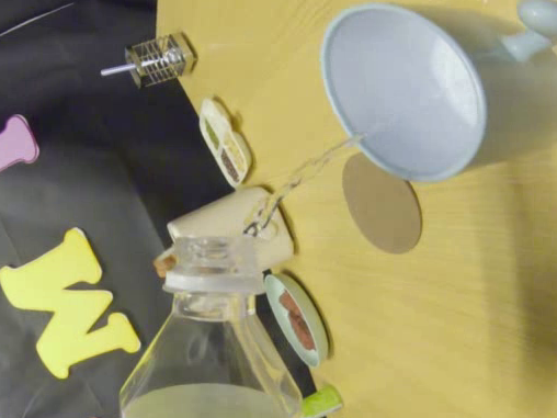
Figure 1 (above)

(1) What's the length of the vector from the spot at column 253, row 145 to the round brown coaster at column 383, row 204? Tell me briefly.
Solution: They're about 347 mm apart.
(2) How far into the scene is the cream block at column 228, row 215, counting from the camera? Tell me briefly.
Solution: That's 502 mm.
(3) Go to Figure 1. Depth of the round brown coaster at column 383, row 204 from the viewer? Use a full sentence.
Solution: The camera is 343 mm from the round brown coaster at column 383, row 204.
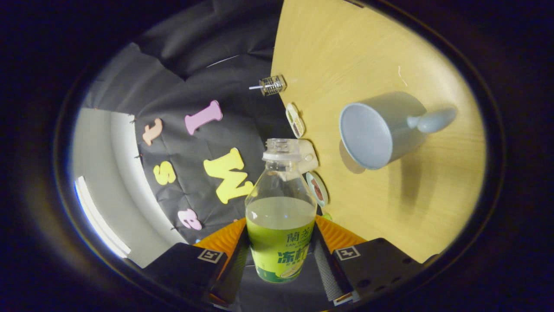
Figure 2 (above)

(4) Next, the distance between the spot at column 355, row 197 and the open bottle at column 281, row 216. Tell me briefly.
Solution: Somewhere around 399 mm.
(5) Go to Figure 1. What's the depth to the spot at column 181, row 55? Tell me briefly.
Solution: The spot at column 181, row 55 sits about 557 mm away.
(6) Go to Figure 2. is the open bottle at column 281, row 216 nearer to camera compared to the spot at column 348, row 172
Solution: yes
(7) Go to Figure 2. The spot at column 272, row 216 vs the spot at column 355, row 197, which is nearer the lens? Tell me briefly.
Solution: The spot at column 272, row 216 is the nearer one.
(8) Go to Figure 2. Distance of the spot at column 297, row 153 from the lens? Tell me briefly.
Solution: Around 112 mm.
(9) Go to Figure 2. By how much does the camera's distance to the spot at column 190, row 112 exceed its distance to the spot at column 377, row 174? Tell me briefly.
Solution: The spot at column 190, row 112 is farther by 551 mm.
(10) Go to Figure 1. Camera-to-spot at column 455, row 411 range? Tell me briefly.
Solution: 298 mm.
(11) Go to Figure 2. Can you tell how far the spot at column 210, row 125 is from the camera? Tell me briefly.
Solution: I'd estimate 810 mm.
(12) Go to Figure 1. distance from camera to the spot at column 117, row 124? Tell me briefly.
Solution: I'd say 755 mm.
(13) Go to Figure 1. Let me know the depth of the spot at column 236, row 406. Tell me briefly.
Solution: 86 mm.
